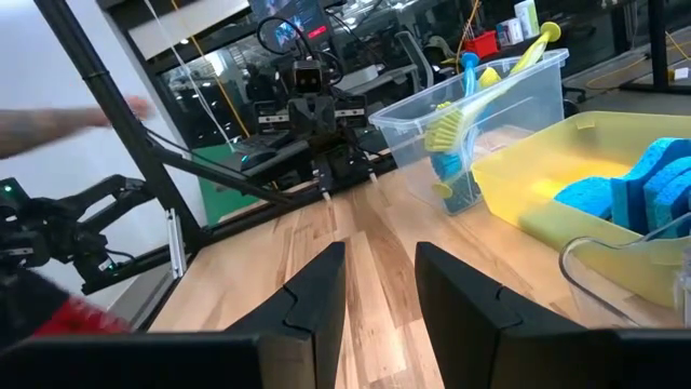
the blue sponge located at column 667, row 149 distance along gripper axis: 7.3 in
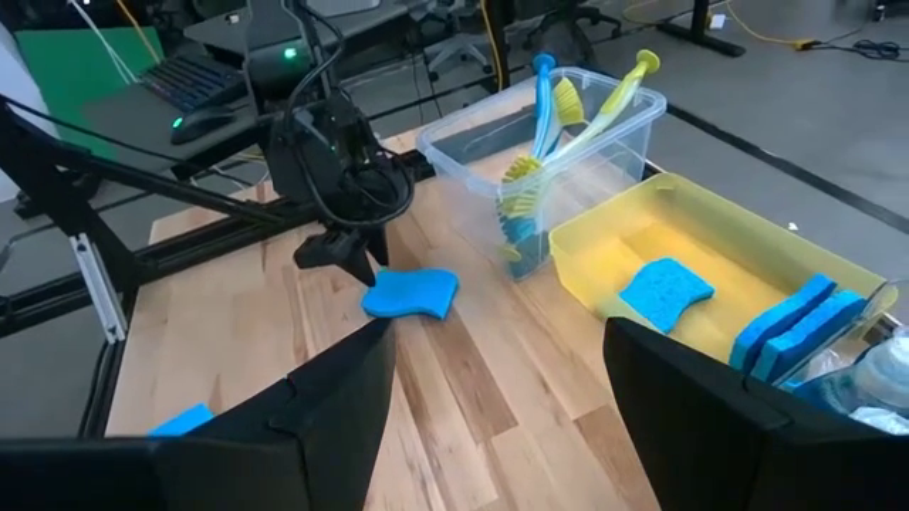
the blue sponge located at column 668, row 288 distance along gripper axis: 13.5 in
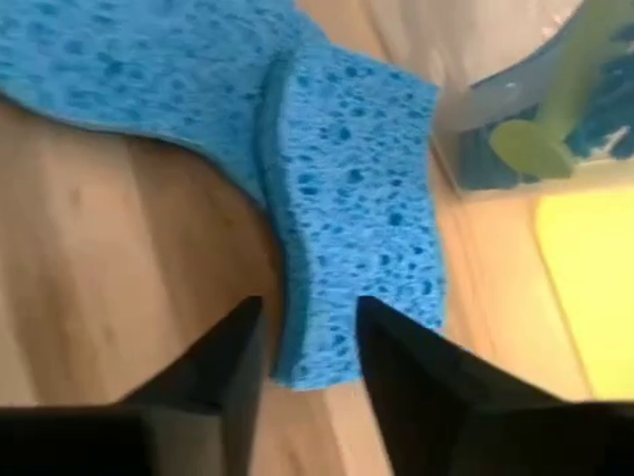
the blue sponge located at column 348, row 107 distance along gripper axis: 1.9 in
